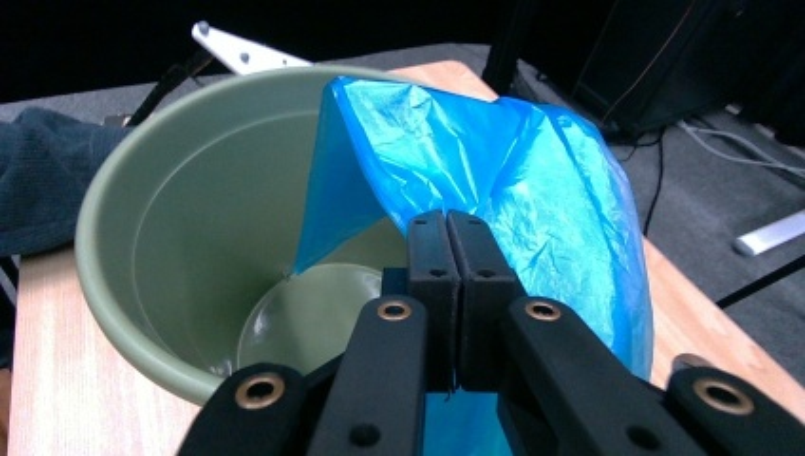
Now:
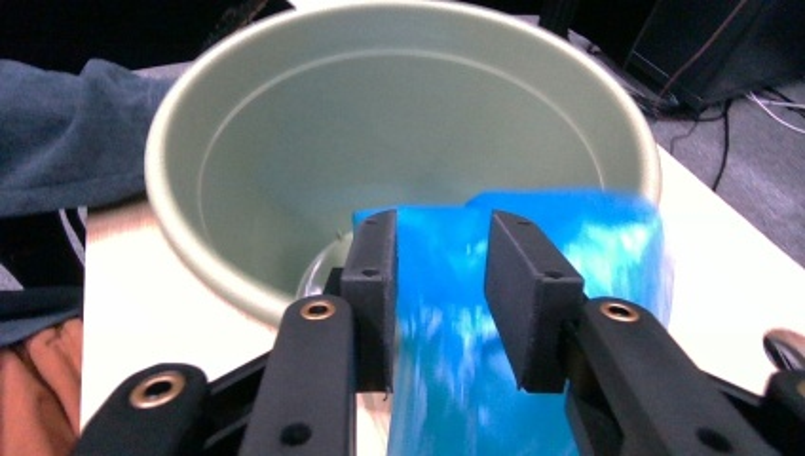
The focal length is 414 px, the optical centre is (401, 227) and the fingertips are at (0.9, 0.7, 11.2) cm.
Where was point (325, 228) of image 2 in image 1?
[268, 272]
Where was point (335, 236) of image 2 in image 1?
[279, 278]
